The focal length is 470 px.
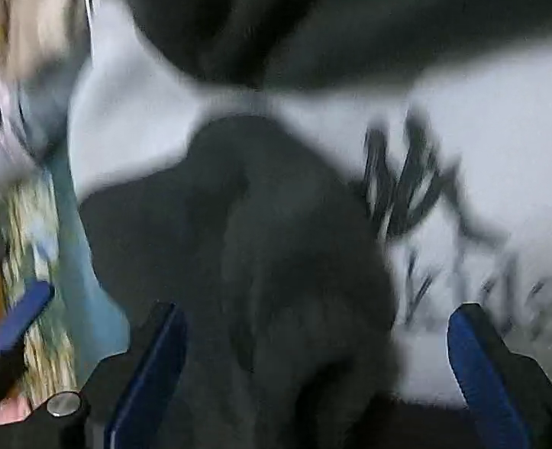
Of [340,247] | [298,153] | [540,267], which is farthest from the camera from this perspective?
[298,153]

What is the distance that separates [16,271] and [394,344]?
2.451ft

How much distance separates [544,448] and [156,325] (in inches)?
3.32

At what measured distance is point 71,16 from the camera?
30.4cm

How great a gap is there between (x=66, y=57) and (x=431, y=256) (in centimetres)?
33.3

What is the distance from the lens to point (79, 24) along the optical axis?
12.22 inches

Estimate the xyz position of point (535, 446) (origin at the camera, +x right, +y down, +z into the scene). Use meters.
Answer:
(0.042, 0.038, 0.063)

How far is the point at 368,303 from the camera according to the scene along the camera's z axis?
0.493ft

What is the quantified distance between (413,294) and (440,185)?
0.036 metres

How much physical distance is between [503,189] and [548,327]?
39mm

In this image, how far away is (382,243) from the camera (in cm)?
15.1

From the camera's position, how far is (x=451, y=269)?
0.422 ft

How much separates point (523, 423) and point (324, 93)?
0.445ft

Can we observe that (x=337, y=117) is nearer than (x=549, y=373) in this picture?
No

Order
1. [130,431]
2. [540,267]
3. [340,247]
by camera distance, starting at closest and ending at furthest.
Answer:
[130,431] < [540,267] < [340,247]

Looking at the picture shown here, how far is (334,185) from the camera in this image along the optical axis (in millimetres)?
161

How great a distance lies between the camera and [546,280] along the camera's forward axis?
0.344 ft

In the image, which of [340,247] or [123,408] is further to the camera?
[340,247]

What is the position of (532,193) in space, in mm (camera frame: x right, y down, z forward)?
(65, -7, 106)

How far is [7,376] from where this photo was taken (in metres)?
0.271

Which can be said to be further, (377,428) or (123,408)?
(377,428)

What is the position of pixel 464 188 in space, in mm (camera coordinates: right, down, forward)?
(53, -10, 123)

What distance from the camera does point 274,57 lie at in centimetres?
18.1
